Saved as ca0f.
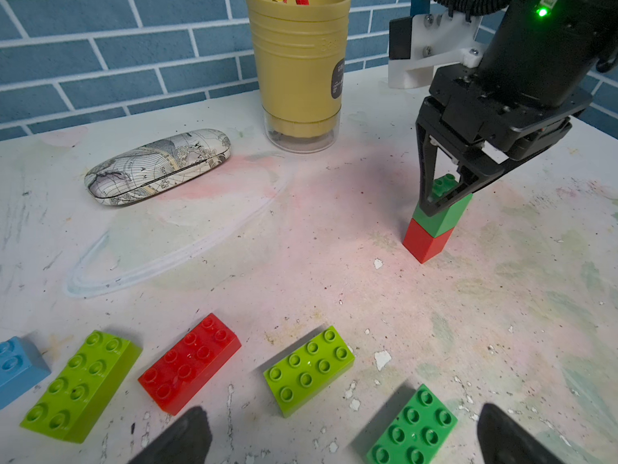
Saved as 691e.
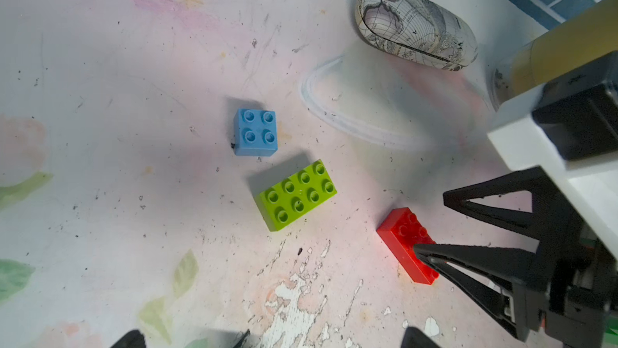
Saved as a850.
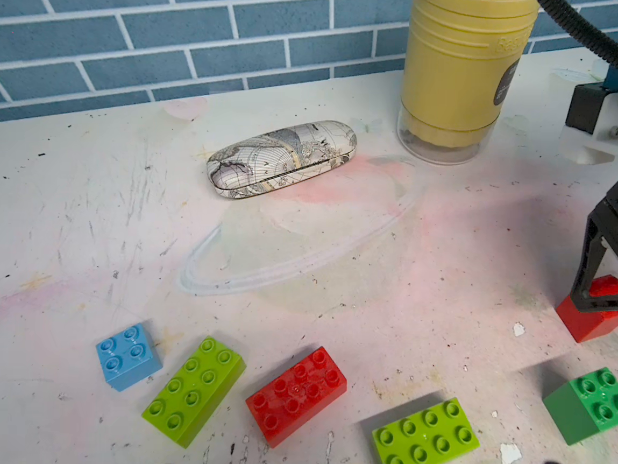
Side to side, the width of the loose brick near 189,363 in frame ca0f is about 1.4 in.
